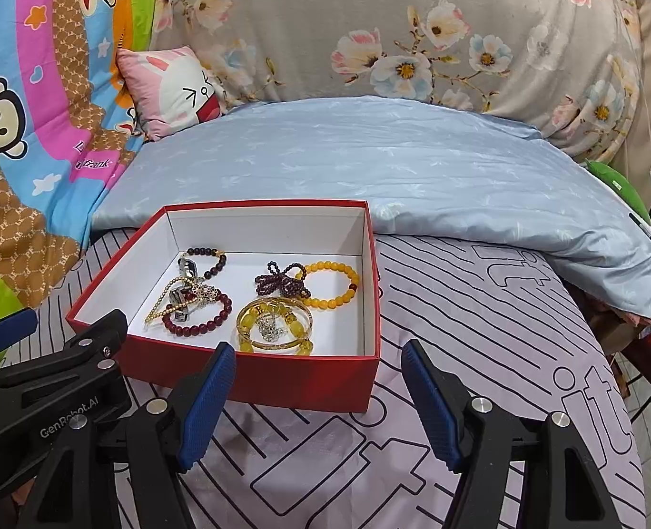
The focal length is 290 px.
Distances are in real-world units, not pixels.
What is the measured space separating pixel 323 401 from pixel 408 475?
0.244 ft

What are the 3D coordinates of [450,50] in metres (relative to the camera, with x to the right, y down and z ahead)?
(0.437, -0.741, 0.753)

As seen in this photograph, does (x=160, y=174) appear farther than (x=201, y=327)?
Yes

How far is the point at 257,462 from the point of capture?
0.496ft

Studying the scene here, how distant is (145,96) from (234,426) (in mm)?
924

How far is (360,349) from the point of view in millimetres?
224

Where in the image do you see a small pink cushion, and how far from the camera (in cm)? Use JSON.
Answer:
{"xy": [169, 86], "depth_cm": 69.6}

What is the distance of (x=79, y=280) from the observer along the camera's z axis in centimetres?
29.1

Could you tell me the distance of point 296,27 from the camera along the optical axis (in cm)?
76.4

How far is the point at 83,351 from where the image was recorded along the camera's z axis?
8.1 cm

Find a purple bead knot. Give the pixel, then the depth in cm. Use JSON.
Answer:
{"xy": [281, 279], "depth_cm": 27.1}

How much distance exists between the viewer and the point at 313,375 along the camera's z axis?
0.498 ft

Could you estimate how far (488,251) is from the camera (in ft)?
1.069

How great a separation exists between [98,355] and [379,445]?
166 mm

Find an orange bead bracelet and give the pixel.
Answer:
(332,284)

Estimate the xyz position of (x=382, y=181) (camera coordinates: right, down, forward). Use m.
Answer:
(0.081, -0.116, 0.400)

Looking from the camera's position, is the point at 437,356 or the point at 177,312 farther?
the point at 177,312

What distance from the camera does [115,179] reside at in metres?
0.459

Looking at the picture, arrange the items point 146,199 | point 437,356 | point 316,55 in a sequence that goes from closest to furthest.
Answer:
1. point 437,356
2. point 146,199
3. point 316,55

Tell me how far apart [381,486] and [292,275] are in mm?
211

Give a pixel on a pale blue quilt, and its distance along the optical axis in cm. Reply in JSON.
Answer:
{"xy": [411, 177], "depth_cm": 42.5}
